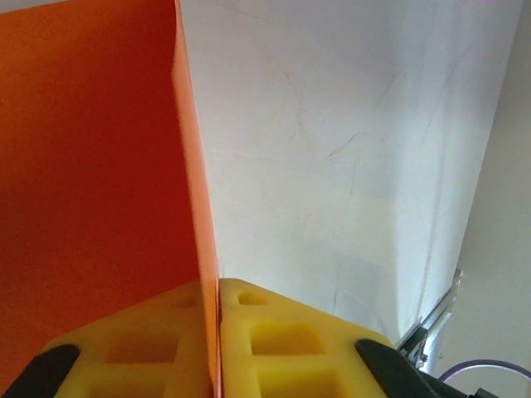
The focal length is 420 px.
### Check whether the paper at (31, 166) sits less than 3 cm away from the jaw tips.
nope

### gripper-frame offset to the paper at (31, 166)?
4.3 cm left, 2.6 cm up and 1.4 cm forward

